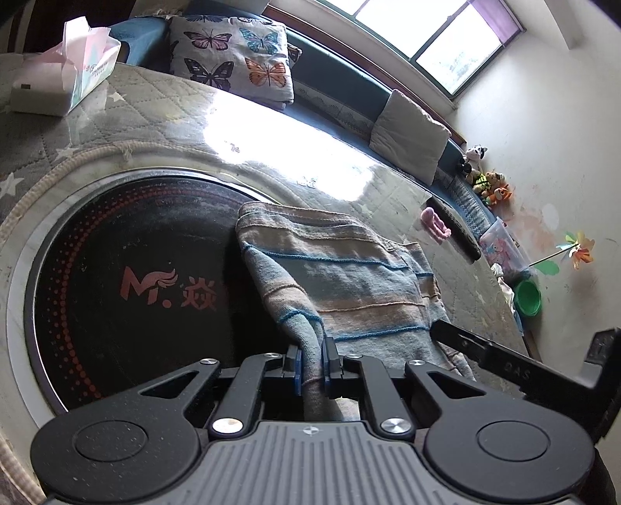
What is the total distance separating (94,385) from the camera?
106 millimetres

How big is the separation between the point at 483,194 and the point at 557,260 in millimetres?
840

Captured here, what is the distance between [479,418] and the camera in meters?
0.06

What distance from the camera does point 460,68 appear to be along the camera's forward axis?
2090 millimetres

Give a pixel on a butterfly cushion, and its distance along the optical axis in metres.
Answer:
[236,58], 0.981 metres

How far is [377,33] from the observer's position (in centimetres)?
182.4

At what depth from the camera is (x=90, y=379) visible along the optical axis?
0.350ft

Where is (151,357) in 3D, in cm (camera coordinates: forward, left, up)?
(13.4, 8.8, -4.6)

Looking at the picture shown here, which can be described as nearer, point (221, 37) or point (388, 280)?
point (388, 280)

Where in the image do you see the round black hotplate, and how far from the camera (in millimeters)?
[128, 280], 149 millimeters

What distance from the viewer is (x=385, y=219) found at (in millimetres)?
378

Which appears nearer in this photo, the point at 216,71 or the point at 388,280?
the point at 388,280

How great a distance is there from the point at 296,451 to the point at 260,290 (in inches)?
4.97

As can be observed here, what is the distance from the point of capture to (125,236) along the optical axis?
162mm

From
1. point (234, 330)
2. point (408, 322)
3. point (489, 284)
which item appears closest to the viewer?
point (234, 330)

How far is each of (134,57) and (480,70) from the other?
3.07 meters

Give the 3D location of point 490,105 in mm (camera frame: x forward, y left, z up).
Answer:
(2006, -1685, 1593)

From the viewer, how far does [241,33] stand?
969mm

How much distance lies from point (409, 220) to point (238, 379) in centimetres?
39.9
